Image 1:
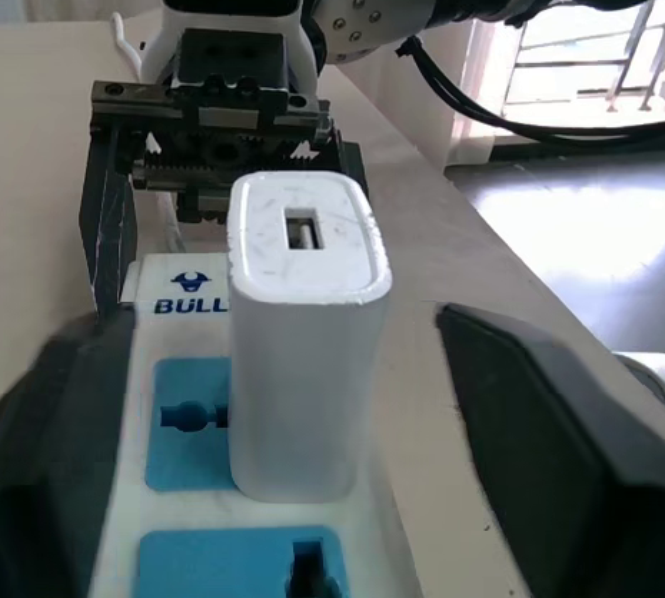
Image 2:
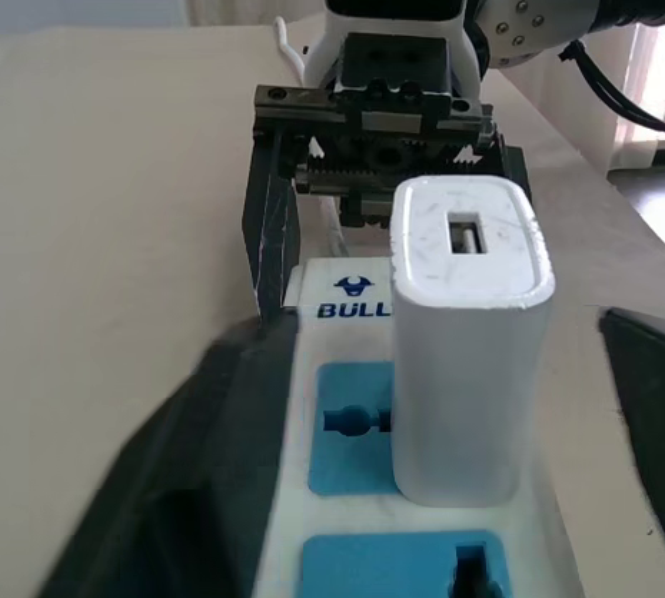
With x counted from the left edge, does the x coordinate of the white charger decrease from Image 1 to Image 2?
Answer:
no
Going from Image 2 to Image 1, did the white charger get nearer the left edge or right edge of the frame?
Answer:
left edge
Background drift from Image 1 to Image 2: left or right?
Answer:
right
